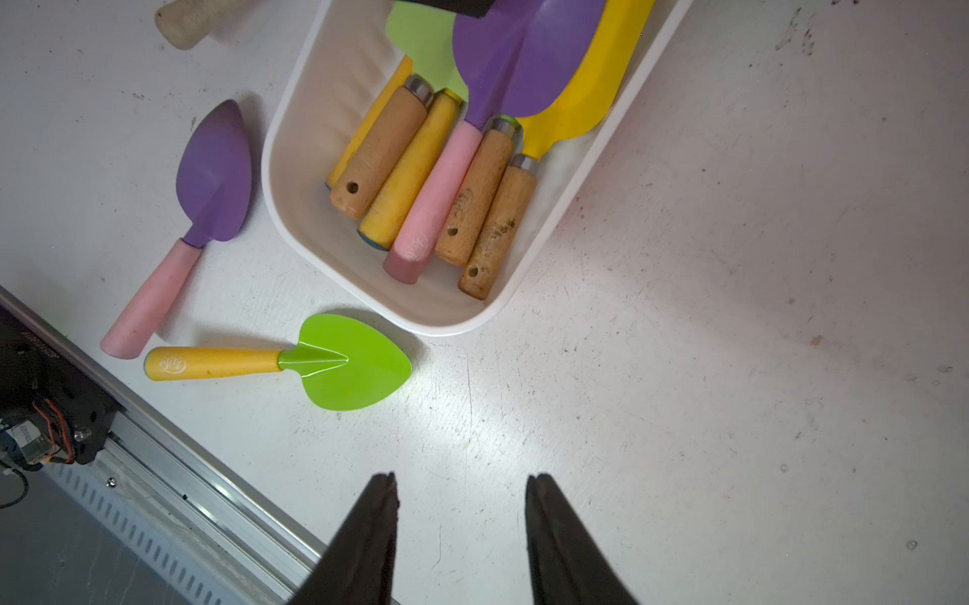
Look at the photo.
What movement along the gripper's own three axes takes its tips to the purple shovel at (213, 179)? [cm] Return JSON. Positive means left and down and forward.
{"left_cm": 20.5, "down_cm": -4.9, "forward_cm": 21.8}

